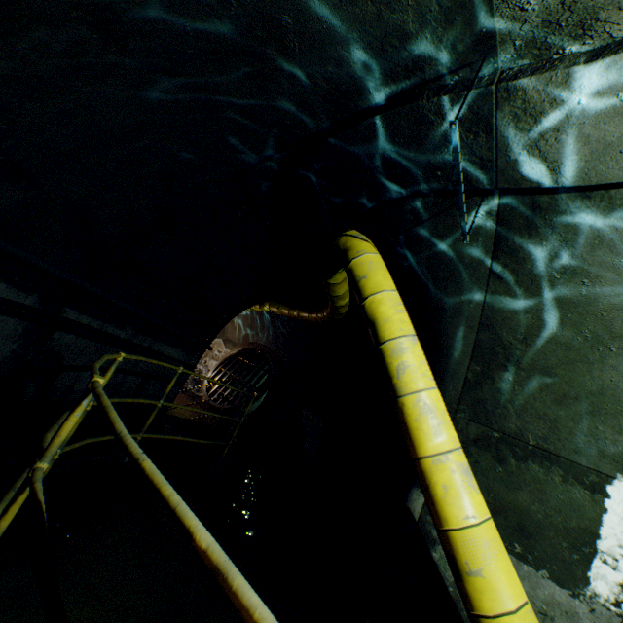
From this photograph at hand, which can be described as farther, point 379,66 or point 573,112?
point 379,66

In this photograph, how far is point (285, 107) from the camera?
8.82 ft

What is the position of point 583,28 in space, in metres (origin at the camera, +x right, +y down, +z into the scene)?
(1.32, -1.37, 1.51)

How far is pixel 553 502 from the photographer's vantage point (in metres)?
2.77

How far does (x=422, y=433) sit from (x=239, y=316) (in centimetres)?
1066

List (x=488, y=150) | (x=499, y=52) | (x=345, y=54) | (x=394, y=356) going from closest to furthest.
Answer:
(x=499, y=52) → (x=345, y=54) → (x=488, y=150) → (x=394, y=356)

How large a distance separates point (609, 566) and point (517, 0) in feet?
12.6

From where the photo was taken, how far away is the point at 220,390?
10.8 meters

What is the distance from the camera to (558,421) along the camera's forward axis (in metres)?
2.89

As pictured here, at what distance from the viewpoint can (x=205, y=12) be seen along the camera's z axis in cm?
175

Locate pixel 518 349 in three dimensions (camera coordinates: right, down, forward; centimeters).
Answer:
(205, 38, 308)

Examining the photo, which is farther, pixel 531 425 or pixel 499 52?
pixel 531 425

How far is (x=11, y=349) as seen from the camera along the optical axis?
11.9 ft

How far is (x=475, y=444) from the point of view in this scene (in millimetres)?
3248

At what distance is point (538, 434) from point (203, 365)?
12.1m

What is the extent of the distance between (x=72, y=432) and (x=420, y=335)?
3877 mm

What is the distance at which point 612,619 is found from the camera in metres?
2.32

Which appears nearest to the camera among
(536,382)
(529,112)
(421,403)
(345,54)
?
(529,112)

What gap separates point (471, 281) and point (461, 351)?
0.79 meters

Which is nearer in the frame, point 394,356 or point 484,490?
point 394,356

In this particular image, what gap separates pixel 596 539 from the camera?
8.31 ft

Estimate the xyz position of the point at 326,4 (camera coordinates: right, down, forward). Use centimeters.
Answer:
(8, -167, 169)

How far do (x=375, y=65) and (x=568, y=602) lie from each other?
4290mm
